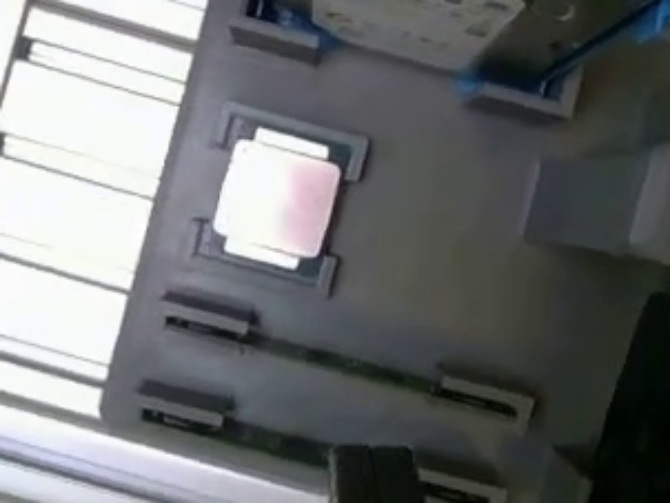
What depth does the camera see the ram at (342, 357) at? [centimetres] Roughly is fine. 35
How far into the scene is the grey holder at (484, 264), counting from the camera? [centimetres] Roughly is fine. 35
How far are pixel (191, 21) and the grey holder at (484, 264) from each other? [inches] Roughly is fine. 6
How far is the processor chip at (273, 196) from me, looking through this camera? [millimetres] 330
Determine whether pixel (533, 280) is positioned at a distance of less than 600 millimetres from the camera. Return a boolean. True
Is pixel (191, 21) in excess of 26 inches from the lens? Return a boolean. False
